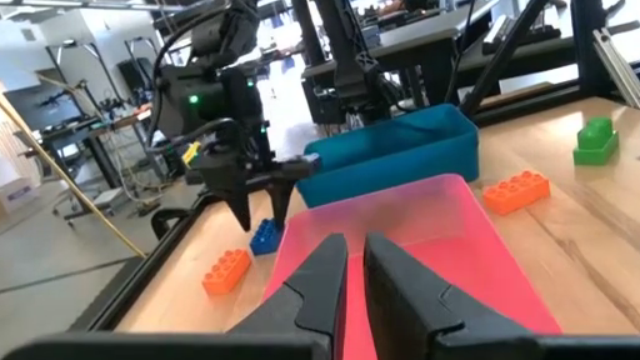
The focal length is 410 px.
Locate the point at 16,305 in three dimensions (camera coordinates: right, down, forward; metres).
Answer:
(-2.116, 0.877, 2.761)

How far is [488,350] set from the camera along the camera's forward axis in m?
0.043

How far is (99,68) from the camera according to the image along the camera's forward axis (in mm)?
4886

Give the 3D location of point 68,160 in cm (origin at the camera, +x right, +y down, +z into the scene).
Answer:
(-286.4, -21.9, 454.5)

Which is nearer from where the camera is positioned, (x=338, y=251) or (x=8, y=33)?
(x=338, y=251)

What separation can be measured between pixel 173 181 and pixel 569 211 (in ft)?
14.784

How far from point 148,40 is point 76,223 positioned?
249.9cm

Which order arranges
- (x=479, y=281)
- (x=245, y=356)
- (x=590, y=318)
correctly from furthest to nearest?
(x=479, y=281), (x=590, y=318), (x=245, y=356)

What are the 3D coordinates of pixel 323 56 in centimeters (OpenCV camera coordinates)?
(0.9, -36.5, 120.7)

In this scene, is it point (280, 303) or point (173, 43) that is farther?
point (173, 43)

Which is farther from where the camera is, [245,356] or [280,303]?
[280,303]

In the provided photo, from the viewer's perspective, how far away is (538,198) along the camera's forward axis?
0.448 m

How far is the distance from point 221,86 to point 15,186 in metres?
6.187

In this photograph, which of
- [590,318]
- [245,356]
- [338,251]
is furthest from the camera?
[590,318]

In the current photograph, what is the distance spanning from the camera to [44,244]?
3.852m

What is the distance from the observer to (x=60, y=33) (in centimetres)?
493.1

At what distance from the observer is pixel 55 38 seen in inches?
193.69

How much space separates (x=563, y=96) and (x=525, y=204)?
0.356 metres

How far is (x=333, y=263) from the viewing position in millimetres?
84

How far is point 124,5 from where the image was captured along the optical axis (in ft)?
15.938

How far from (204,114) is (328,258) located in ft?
1.271

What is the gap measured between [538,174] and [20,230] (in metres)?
5.657

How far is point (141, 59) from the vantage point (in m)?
5.179
